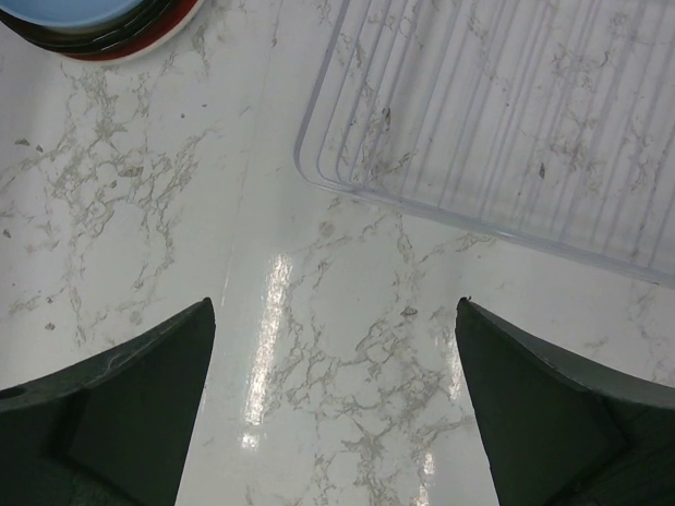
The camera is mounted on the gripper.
For this photo, is the point at (284, 110) or the point at (142, 470) closer to the camera?
Answer:
the point at (142, 470)
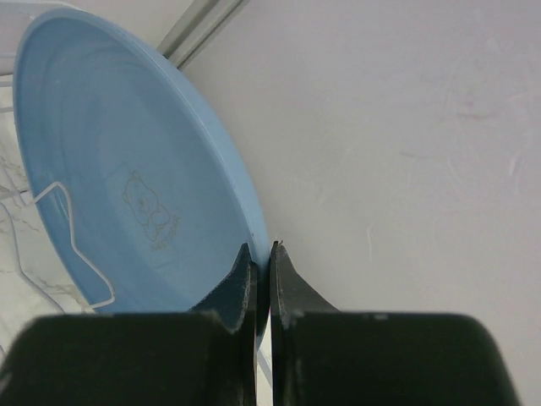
For this photo, is the point at (119, 123) or the point at (173, 36) closer to the camera?
Answer:
the point at (119, 123)
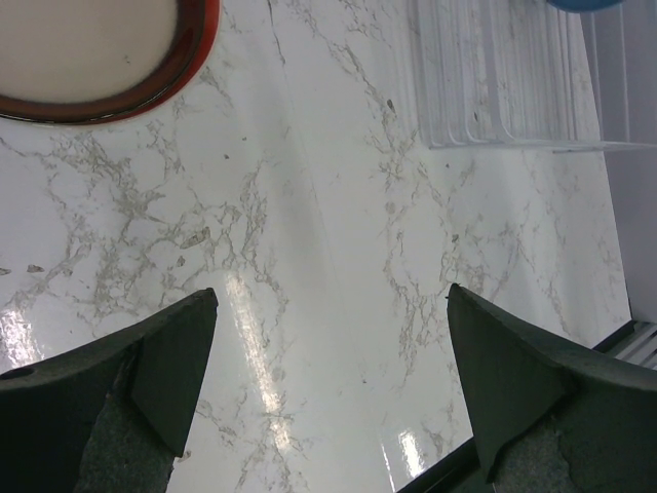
For this photo, is the point at (287, 422) or the point at (534, 444) closer to the camera?
Answer:
the point at (534, 444)
